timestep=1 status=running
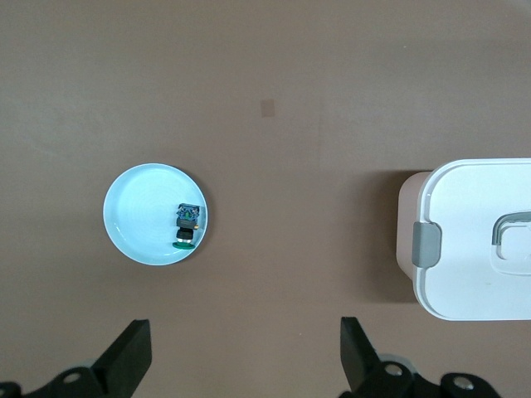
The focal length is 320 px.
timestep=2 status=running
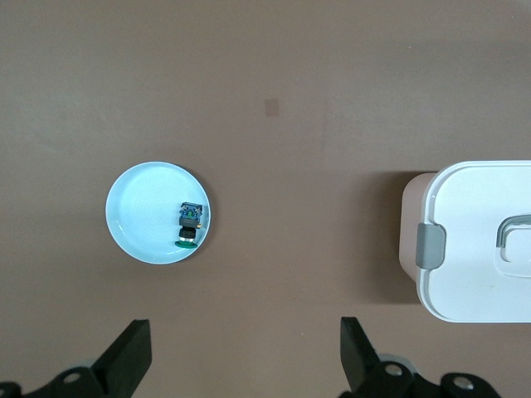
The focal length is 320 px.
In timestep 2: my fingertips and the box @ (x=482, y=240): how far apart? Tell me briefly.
Straight-line range from the fingertips to the box @ (x=482, y=240): 0.414 meters.
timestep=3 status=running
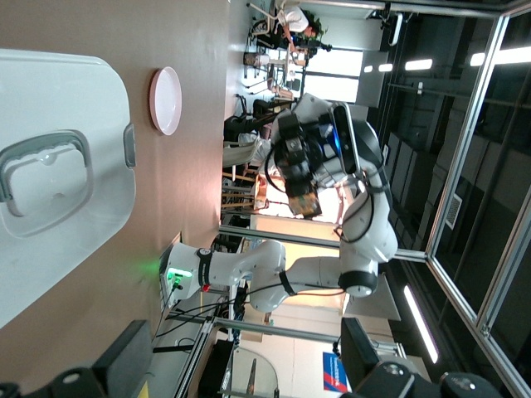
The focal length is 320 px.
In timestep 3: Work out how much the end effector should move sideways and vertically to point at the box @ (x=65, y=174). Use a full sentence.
The end effector points straight at the box @ (x=65, y=174) after shifting 0.208 meters left and 0.076 meters up.
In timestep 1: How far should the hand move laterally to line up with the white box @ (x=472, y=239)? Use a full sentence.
With respect to the gripper tips, the lateral displacement of the white box @ (x=472, y=239) is 0.294 meters right.
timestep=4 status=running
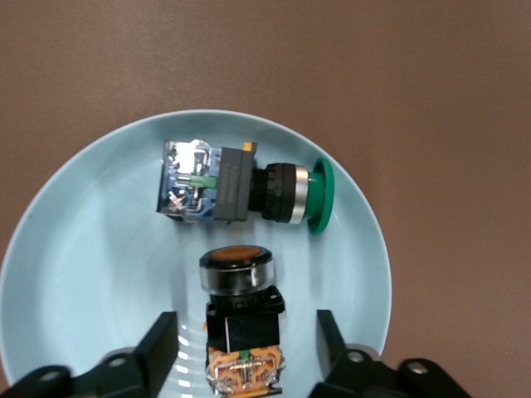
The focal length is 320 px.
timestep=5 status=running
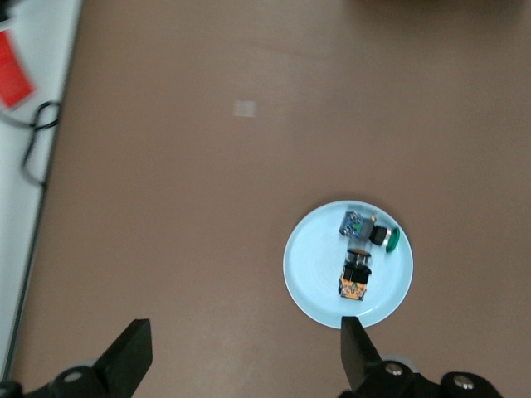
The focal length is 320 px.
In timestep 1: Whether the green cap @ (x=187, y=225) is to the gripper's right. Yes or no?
No
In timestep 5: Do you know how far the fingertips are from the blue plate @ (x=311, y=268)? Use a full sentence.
The gap between the jaw tips and the blue plate @ (x=311, y=268) is about 0.314 meters.
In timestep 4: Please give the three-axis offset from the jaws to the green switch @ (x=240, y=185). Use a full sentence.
Expressed in the hand's own frame, the displacement to the green switch @ (x=240, y=185) is 0.002 meters left, 0.071 meters up and 0.014 meters back.
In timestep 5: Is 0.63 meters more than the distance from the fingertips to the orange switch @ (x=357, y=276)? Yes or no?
Yes
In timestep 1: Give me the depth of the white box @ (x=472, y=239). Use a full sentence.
The camera is separated from the white box @ (x=472, y=239) by 0.444 meters.
